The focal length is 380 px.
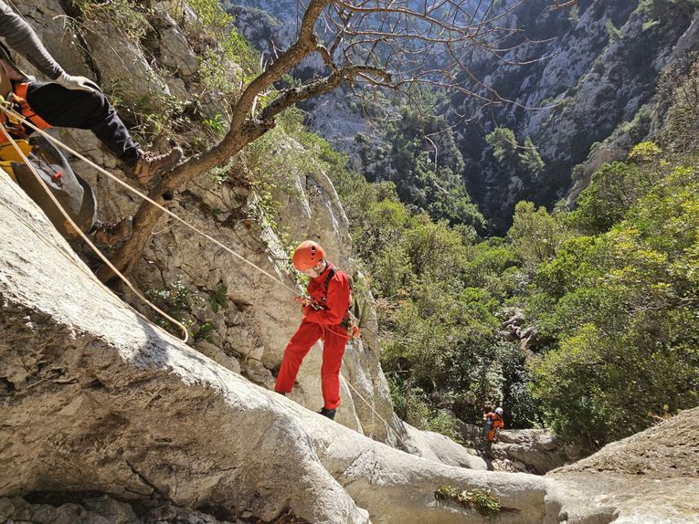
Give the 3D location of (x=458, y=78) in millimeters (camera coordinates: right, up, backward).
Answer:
(1098, 1886, -4013)

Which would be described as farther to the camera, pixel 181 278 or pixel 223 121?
pixel 223 121

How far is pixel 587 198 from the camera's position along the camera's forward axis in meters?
33.7

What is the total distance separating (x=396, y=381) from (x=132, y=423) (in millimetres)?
18548

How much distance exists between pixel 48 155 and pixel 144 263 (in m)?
1.58

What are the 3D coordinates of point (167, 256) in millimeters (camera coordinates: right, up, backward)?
(-2393, 77, -4857)

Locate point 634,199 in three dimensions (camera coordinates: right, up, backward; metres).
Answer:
(19.92, 4.40, -28.45)

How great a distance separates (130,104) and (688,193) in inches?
538

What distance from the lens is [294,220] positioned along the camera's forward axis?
7.39m

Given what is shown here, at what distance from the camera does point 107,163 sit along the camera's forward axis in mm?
4682

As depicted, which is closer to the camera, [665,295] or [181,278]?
[181,278]

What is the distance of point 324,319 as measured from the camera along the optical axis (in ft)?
13.9

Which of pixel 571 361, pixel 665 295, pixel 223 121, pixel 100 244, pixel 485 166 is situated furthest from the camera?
pixel 485 166

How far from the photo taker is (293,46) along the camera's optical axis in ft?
10.1

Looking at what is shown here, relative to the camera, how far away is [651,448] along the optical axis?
159 inches

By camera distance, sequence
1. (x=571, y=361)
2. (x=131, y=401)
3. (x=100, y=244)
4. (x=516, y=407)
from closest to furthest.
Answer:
1. (x=131, y=401)
2. (x=100, y=244)
3. (x=571, y=361)
4. (x=516, y=407)

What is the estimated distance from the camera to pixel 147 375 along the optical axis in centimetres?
179

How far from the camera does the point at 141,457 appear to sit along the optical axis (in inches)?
74.1

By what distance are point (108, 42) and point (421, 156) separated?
4.50 m

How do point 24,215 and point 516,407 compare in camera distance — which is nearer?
point 24,215

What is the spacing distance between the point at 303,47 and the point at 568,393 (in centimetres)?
1620

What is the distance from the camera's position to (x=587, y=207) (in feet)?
110

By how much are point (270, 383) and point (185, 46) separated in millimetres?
5621
